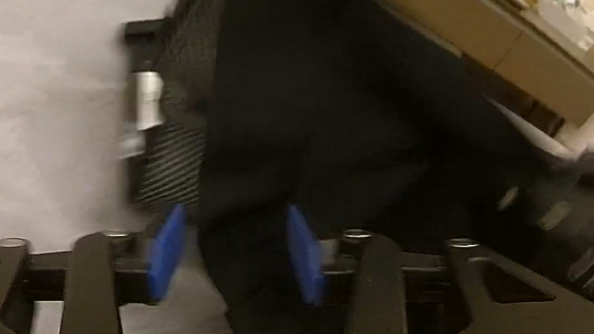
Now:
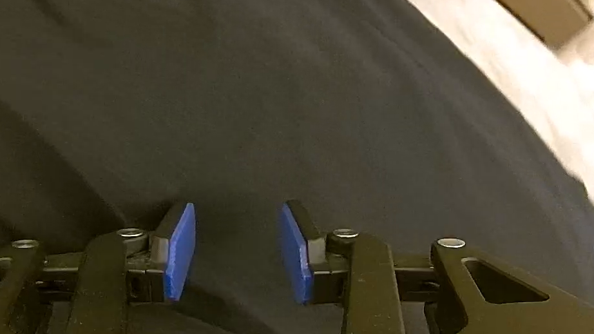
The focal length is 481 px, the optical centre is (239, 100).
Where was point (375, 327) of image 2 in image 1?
on the gripper
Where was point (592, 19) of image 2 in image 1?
out of view
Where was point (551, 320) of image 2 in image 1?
on the gripper
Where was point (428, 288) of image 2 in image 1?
on the gripper
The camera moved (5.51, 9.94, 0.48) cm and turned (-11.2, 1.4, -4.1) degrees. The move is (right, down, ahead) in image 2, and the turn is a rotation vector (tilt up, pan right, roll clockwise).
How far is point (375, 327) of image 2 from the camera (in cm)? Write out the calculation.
In image 1: it moves with the camera, so can't triangulate
Depth by eye ≈ 6.6 cm
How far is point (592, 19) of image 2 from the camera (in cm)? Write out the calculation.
In image 1: out of view, so can't triangulate
Depth by eye ≈ 157.1 cm
